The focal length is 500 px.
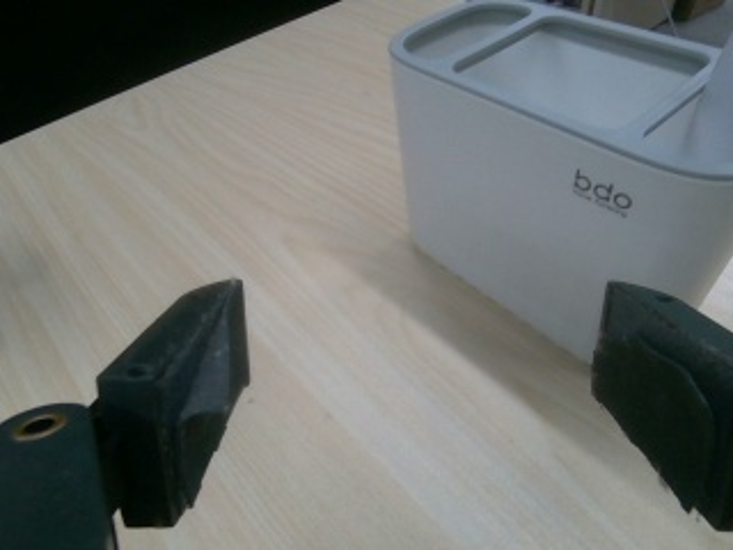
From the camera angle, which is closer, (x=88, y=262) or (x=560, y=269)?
(x=560, y=269)

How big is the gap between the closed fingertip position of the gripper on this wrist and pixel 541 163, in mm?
90

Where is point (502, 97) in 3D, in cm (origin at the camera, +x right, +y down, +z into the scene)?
(4.7, -6.1, 16.9)

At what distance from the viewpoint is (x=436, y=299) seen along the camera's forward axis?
259 millimetres

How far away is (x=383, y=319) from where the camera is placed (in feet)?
0.83

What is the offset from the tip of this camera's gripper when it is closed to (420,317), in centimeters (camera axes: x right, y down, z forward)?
(1.7, 1.5, 14.1)

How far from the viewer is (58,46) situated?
58.5 centimetres

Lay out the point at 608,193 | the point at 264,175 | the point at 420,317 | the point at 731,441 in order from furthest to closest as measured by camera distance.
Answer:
the point at 264,175
the point at 420,317
the point at 608,193
the point at 731,441

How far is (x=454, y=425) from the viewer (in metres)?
0.21

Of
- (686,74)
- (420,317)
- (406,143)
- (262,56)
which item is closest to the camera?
(686,74)

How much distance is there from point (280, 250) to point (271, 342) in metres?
0.07

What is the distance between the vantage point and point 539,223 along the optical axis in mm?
190

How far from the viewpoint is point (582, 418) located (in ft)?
0.68

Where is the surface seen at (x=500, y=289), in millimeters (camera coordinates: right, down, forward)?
(64, 7, 237)

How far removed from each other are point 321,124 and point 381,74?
0.09 m

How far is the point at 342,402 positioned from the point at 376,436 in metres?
0.02

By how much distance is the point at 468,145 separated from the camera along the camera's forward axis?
0.20 m

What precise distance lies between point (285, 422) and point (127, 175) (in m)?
0.25

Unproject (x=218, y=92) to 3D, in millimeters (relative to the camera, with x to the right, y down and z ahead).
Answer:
(-131, -161, 442)

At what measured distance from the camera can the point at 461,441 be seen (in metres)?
0.21

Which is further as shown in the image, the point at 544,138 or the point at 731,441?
the point at 544,138

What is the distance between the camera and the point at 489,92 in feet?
0.57

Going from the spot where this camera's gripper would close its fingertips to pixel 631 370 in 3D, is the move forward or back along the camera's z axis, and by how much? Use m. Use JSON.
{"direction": "back", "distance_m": 0.025}

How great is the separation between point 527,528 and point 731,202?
0.427 ft

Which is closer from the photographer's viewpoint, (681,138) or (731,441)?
(731,441)

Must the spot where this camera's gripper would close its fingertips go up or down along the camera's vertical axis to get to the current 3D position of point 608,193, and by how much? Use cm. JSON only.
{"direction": "up", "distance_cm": 3.2}

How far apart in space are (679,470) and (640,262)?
10.6cm
